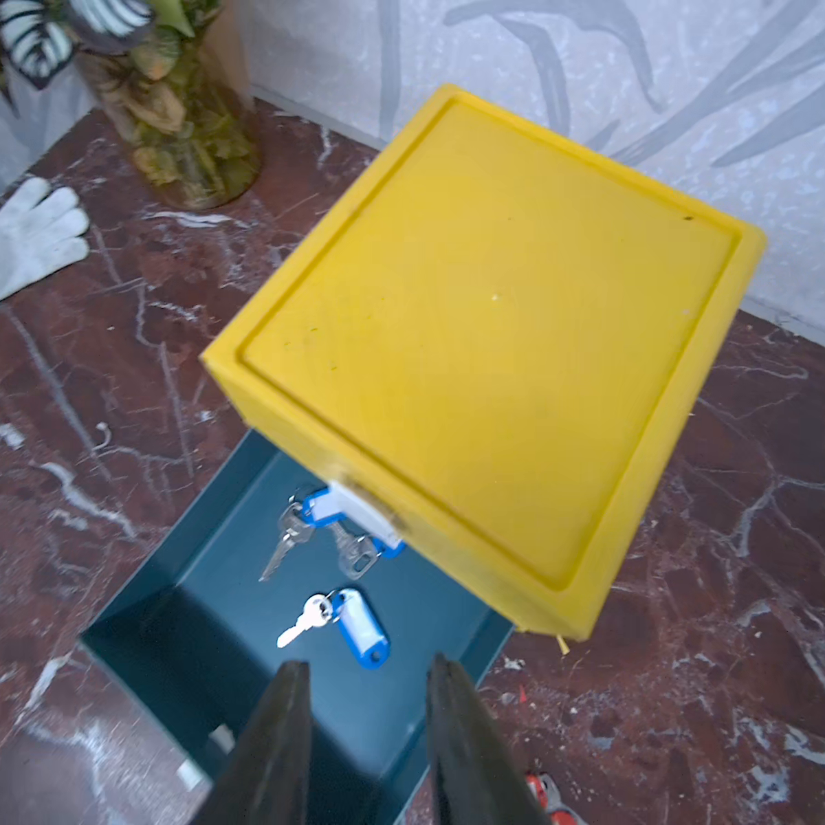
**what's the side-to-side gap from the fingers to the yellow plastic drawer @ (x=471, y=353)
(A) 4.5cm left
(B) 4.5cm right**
B

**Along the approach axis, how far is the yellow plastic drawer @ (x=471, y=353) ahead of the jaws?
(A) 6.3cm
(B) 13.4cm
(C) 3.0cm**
B

